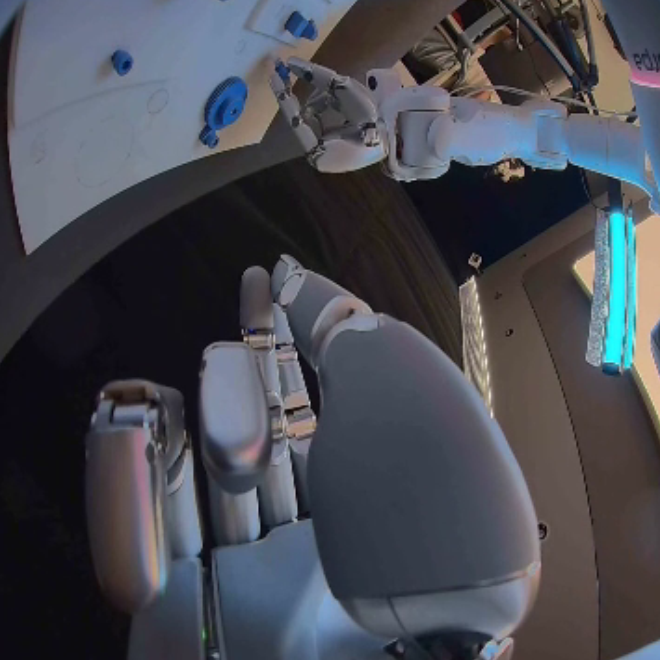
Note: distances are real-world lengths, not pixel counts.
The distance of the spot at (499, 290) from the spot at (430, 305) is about 0.98 meters.
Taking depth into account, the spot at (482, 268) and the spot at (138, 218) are 2.95 meters apart.
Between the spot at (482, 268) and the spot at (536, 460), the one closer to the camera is the spot at (536, 460).
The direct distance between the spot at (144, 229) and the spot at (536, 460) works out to 1.71 meters.
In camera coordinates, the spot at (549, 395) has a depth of 1.15 meters.
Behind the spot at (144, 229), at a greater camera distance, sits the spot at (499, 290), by 1.79 meters.
